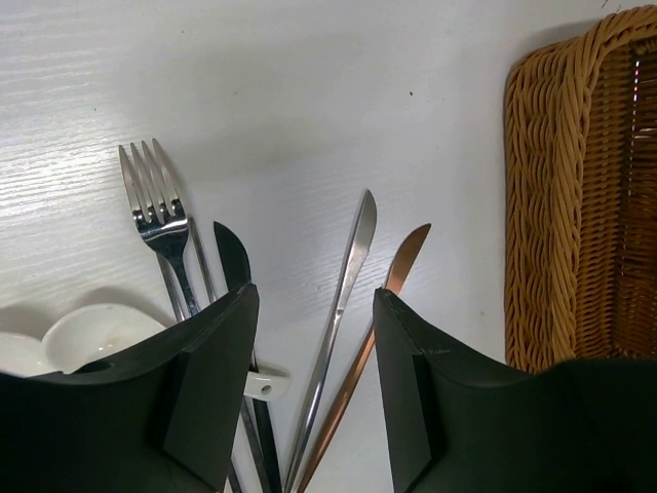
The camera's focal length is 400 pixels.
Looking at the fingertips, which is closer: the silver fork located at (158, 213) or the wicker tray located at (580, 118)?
the silver fork

